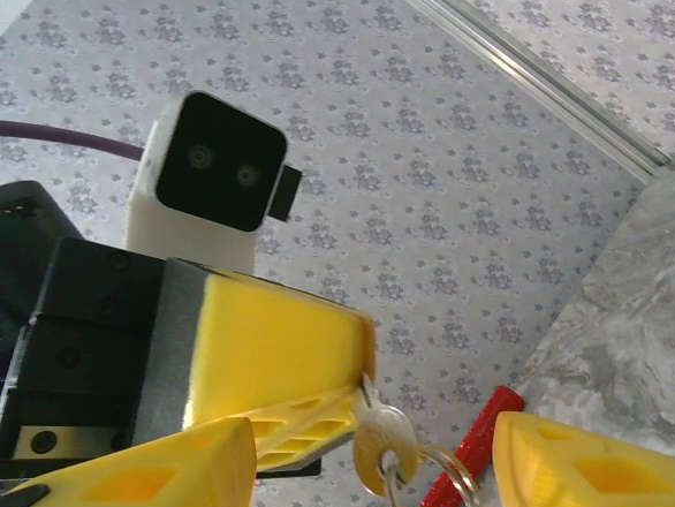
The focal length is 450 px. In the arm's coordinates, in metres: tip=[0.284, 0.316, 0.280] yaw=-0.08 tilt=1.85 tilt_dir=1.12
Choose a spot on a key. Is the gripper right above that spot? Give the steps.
Key: at (385, 436)
Spot straight below the gripper: (375, 437)
Offset right in the image: about 0.003 m
Offset up in the image: about -0.006 m
Image right, in the arm's axes = (cos(yaw), sin(yaw)) = (cos(-0.08), sin(-0.08)) = (0.997, -0.080)
Image up, in the arm's axes = (-sin(yaw), cos(yaw)) = (0.080, 0.997)
Move = offset right * image right + offset up * image up = 0.003 * (0.997, -0.080) + (-0.006) * (0.080, 0.997) = (0.003, -0.006) m
Target = tip + move = (0.284, 0.316) + (0.003, -0.006) = (0.287, 0.310) m
Length of the move = sqrt(0.003^2 + (-0.006)^2) = 0.007 m
Lined up (within 0.02 m)? 0.007 < 0.02, so yes
